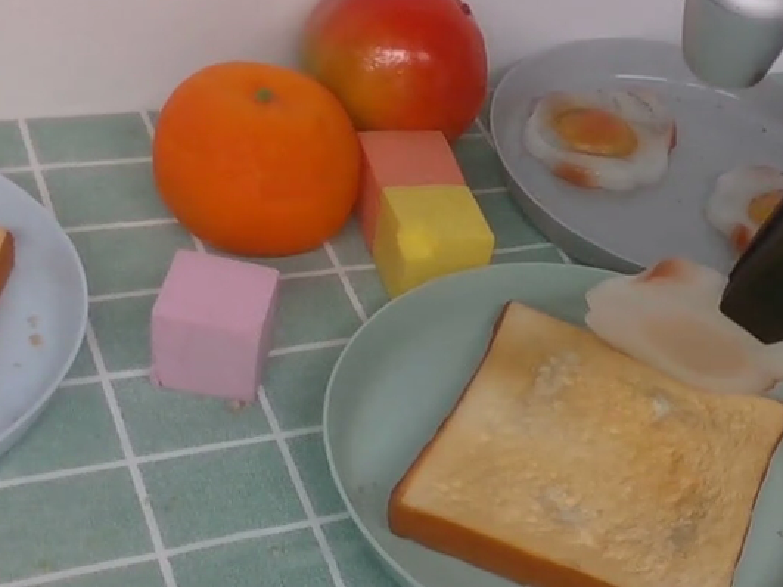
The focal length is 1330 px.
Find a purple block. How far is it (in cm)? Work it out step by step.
Position in the image: (214, 307)
Endpoints: (199, 394), (225, 258)
Span in pixels = √((225 - 199)² + (394 - 258)²) = 138 px
True span ≈ 4.9 cm
Depth = focal length × true span / span in pixels = 1330 × 4.9 / 138 = 47.2 cm
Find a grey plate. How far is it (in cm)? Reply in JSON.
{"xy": [627, 229], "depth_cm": 60.7}
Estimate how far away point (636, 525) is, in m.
0.437
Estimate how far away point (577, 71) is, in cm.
66.0
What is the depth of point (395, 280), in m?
0.515
